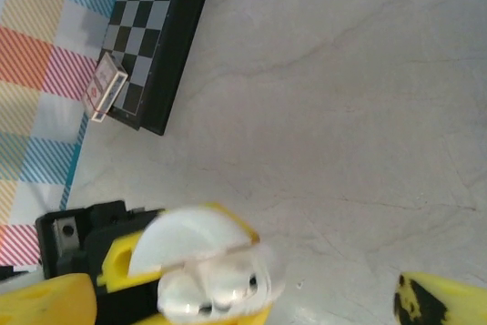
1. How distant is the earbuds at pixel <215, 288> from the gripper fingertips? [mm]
29
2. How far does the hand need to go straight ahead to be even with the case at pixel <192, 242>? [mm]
24
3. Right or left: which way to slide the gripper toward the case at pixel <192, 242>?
left
